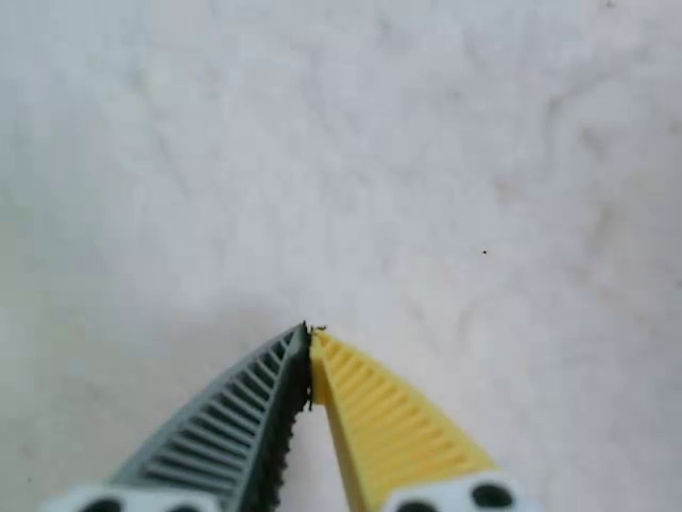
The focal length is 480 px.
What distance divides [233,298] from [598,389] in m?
0.11

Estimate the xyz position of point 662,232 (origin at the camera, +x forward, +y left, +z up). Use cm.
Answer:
(14.1, -9.4, 0.8)

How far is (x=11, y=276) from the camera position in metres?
0.15

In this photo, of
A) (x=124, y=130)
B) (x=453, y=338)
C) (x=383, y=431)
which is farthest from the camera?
(x=124, y=130)

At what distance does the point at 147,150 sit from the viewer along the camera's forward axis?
0.517ft

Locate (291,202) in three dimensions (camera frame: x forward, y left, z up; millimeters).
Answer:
(151, 16, 18)

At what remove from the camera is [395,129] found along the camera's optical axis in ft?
0.50

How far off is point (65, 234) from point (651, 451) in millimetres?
183

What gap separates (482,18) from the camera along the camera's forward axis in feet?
0.52

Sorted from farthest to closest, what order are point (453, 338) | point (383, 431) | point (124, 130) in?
point (124, 130) > point (453, 338) > point (383, 431)

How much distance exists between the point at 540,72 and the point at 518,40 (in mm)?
13

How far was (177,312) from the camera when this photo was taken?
14.6cm

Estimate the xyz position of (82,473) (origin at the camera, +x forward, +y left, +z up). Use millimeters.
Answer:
(139, 75, -62)

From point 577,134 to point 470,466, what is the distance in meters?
0.11

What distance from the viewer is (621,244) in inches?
5.56

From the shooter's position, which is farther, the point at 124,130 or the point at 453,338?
the point at 124,130

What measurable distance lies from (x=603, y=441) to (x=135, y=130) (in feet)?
0.55

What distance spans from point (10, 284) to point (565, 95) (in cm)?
18.4

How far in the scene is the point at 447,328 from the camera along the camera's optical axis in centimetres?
14.0

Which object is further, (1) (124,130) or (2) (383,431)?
(1) (124,130)

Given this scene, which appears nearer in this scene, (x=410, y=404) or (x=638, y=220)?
(x=410, y=404)

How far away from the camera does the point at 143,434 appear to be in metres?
0.14

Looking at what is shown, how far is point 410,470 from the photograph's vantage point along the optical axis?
8.3 cm
